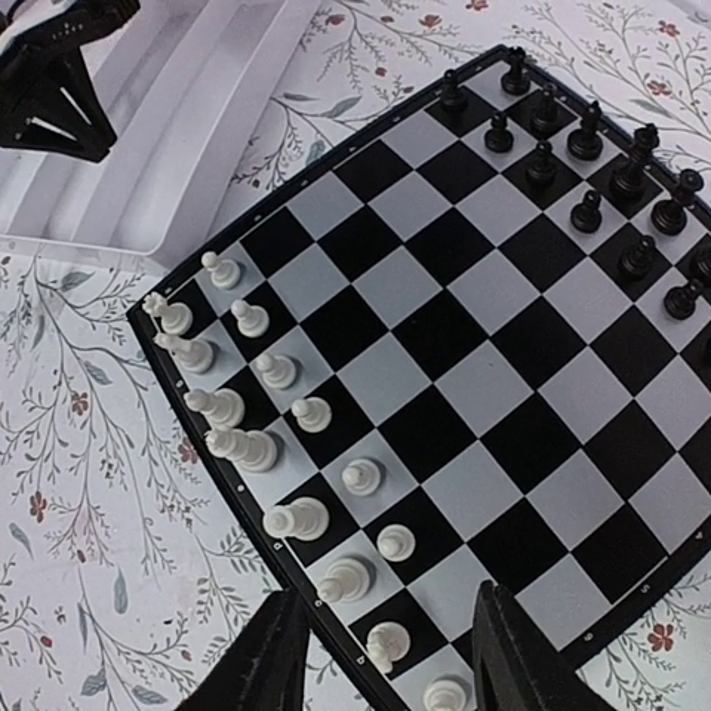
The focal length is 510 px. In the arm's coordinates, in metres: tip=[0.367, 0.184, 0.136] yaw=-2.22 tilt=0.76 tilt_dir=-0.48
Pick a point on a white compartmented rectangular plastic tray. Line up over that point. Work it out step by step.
White compartmented rectangular plastic tray: pixel (188, 74)
Where the gripper would land: (428, 555)
Error right in the picture ≈ -0.162 m
Error up in the picture ≈ 0.326 m
Picture right, in the arm's axes = (cos(yaw), sin(yaw)) = (cos(-2.22), sin(-2.22)) = (-0.605, -0.797)
Picture up, in the arm's axes = (-sin(yaw), cos(yaw)) = (0.797, -0.605)
Move = error right × picture right + error up × picture up = -0.162 × (-0.605, -0.797) + 0.326 × (0.797, -0.605) = (0.358, -0.068) m
Goal = tip + move = (0.367, 0.184) + (0.358, -0.068) = (0.725, 0.116) m
Length of the move = √(0.358² + (-0.068)²) = 0.364 m
Lined up already (within 0.02 m)? 0.364 ≥ 0.02, so no
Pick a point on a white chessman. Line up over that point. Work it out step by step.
White chessman: pixel (175, 317)
Where the gripper would land: (428, 555)
Error right in the picture ≈ -0.121 m
Error up in the picture ≈ 0.114 m
Picture right, in the arm's axes = (cos(yaw), sin(yaw)) = (cos(-2.22), sin(-2.22)) = (-0.605, -0.797)
Picture up, in the arm's axes = (-sin(yaw), cos(yaw)) = (0.797, -0.605)
Move = error right × picture right + error up × picture up = -0.121 × (-0.605, -0.797) + 0.114 × (0.797, -0.605) = (0.164, 0.027) m
Goal = tip + move = (0.367, 0.184) + (0.164, 0.027) = (0.531, 0.211) m
Length of the move = √(0.164² + 0.027²) = 0.166 m
Lined up already (within 0.02 m)? 0.166 ≥ 0.02, so no
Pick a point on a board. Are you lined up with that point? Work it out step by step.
Board: pixel (544, 421)
Where the gripper would land: (428, 555)
Error right in the picture ≈ 0.052 m
Error up in the picture ≈ 0.054 m
Picture right, in the arm's axes = (cos(yaw), sin(yaw)) = (cos(-2.22), sin(-2.22)) = (-0.605, -0.797)
Picture up, in the arm's axes = (-sin(yaw), cos(yaw)) = (0.797, -0.605)
Move = error right × picture right + error up × picture up = 0.052 × (-0.605, -0.797) + 0.054 × (0.797, -0.605) = (0.012, -0.074) m
Goal = tip + move = (0.367, 0.184) + (0.012, -0.074) = (0.379, 0.110) m
Length of the move = √(0.012² + (-0.074)²) = 0.075 m
Lined up (within 0.02 m)? 0.075 ≥ 0.02, so no
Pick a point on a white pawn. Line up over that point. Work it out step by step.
White pawn: pixel (251, 317)
Where the gripper would land: (428, 555)
Error right in the picture ≈ -0.078 m
Error up in the picture ≈ 0.109 m
Picture right, in the arm's axes = (cos(yaw), sin(yaw)) = (cos(-2.22), sin(-2.22)) = (-0.605, -0.797)
Picture up, in the arm's axes = (-sin(yaw), cos(yaw)) = (0.797, -0.605)
Move = error right × picture right + error up × picture up = -0.078 × (-0.605, -0.797) + 0.109 × (0.797, -0.605) = (0.134, -0.004) m
Goal = tip + move = (0.367, 0.184) + (0.134, -0.004) = (0.501, 0.180) m
Length of the move = √(0.134² + (-0.004)²) = 0.134 m
Lined up already (within 0.02 m)? 0.134 ≥ 0.02, so no
